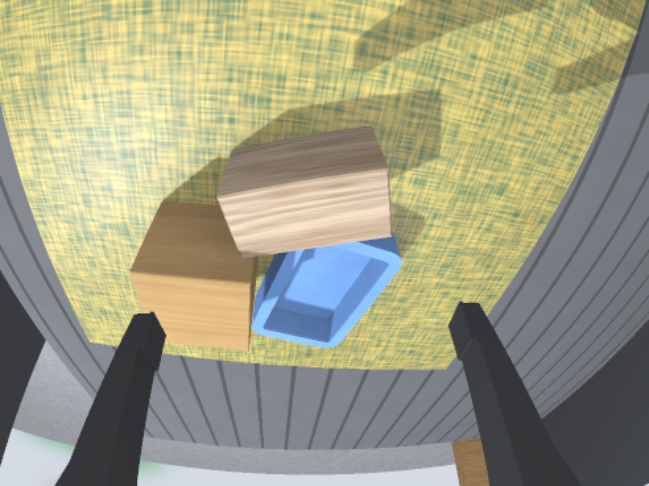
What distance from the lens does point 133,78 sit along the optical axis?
0.520ft

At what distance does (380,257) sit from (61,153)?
8.01 inches

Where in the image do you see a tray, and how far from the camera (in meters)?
(323, 290), 0.265 meters

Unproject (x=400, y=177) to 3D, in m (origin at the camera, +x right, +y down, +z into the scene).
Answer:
(0.044, -0.038, 0.209)

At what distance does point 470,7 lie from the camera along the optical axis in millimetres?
144

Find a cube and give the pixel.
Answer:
(195,277)

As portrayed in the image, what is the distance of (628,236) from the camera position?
0.251 m

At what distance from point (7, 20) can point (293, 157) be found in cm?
18.1

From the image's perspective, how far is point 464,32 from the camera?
15.3 cm

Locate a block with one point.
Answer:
[306,192]

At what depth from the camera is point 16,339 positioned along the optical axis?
0.502 meters

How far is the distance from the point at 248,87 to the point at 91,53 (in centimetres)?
8.6

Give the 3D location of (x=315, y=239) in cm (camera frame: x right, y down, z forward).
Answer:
(-0.4, -0.2, 17.5)

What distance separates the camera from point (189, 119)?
177 millimetres

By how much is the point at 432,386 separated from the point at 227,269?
314 millimetres

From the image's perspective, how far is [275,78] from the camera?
0.548 feet

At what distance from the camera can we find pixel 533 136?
191 mm
